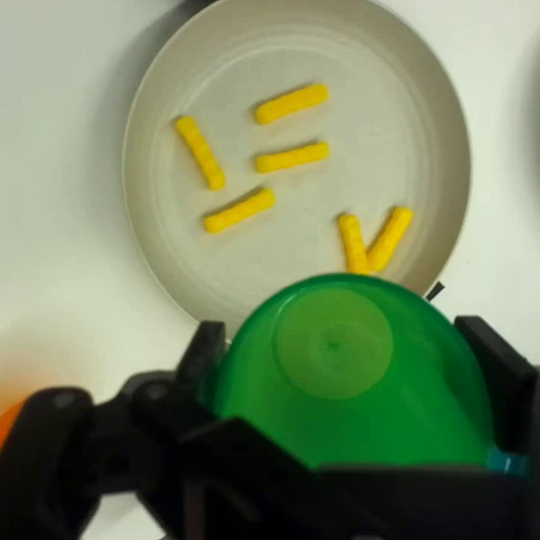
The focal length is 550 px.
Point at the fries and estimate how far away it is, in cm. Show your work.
Pixel: (292, 157)
Endpoints: (255, 166), (328, 149)
Span in the image = √((328 − 255)² + (166 − 149)²) = 75 px
Real span ≈ 5.4 cm
Depth = focal length × real span / span in the image = 550 × 5.4 / 75 = 39.6 cm
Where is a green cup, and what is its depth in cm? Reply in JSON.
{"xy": [346, 389], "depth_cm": 14.0}
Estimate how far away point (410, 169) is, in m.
0.416
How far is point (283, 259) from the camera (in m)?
0.406
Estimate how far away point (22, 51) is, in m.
0.355
